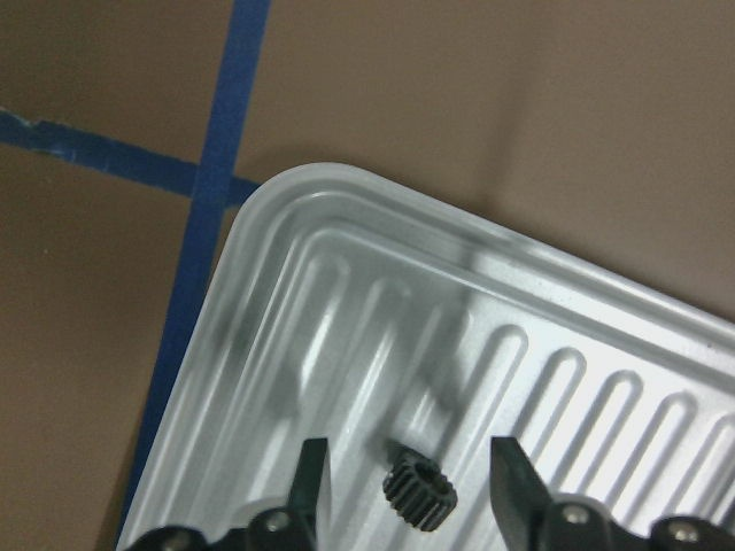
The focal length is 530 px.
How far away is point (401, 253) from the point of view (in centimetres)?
16.0

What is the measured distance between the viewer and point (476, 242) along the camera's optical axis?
158 mm

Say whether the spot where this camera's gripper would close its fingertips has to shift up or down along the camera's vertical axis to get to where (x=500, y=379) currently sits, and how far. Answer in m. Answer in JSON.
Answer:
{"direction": "up", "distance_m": 0.025}

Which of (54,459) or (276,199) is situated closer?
(276,199)

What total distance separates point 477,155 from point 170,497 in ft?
0.477

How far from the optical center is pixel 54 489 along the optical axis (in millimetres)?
176

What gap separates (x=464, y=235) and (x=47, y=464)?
0.153 metres

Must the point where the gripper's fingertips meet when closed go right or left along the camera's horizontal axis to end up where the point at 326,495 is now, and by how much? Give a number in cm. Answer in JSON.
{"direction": "left", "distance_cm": 2.4}

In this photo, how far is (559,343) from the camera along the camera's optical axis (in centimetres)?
16.6

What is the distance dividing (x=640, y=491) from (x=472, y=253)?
0.100 metres

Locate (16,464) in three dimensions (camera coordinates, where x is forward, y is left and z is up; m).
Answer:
(0.174, 0.116, -0.062)

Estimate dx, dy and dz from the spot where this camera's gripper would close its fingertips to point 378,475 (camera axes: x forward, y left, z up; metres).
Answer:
(0.015, 0.009, -0.008)

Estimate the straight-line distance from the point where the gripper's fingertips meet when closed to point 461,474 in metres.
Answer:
0.025

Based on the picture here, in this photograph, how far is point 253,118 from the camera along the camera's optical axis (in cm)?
15.4

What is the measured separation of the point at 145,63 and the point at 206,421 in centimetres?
10.8

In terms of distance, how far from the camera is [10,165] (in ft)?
0.510

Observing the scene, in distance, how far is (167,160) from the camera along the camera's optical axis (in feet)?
0.511

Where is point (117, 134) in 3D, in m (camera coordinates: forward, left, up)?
(0.154, 0.073, 0.041)

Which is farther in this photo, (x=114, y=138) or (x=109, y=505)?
(x=109, y=505)

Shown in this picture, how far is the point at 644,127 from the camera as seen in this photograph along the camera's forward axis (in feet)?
0.510

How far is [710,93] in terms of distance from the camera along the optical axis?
15.4 cm

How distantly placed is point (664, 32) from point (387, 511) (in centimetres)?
16.9

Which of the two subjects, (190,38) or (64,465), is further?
(64,465)

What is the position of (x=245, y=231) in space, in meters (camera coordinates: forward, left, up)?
(0.150, 0.035, 0.012)

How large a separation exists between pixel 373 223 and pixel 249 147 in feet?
0.138
